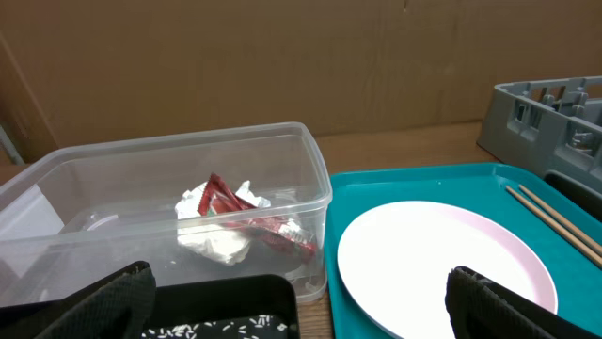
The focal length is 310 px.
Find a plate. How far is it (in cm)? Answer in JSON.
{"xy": [410, 239], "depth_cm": 33.5}
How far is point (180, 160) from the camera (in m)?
0.398
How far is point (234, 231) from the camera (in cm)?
24.4
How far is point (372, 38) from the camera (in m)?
0.540
